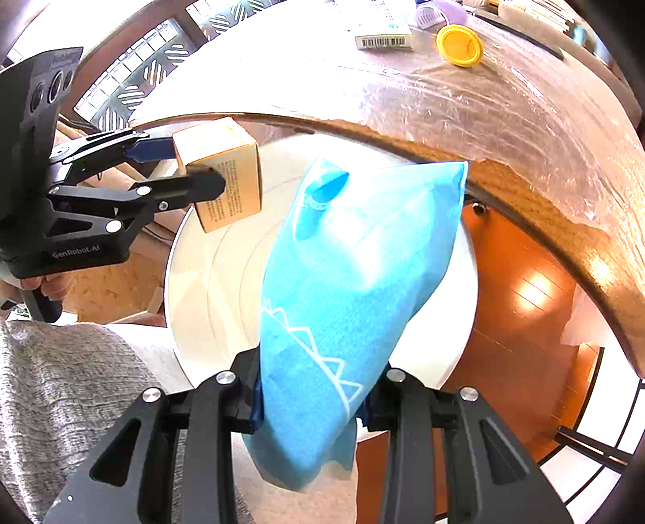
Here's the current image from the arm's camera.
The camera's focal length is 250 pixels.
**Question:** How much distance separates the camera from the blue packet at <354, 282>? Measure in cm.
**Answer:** about 7cm

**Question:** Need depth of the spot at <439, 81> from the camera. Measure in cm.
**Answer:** about 11cm

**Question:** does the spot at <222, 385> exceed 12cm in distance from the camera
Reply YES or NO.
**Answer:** NO

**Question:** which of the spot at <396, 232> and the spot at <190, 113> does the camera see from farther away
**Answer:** the spot at <190, 113>

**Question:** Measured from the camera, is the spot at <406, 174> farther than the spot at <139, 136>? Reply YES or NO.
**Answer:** NO

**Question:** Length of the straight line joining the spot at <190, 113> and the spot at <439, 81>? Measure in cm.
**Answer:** about 21cm

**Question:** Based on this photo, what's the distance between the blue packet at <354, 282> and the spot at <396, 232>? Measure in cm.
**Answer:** about 2cm

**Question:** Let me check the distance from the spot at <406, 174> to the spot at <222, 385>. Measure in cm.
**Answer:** about 9cm

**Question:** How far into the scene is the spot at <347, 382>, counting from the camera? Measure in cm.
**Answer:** about 7cm

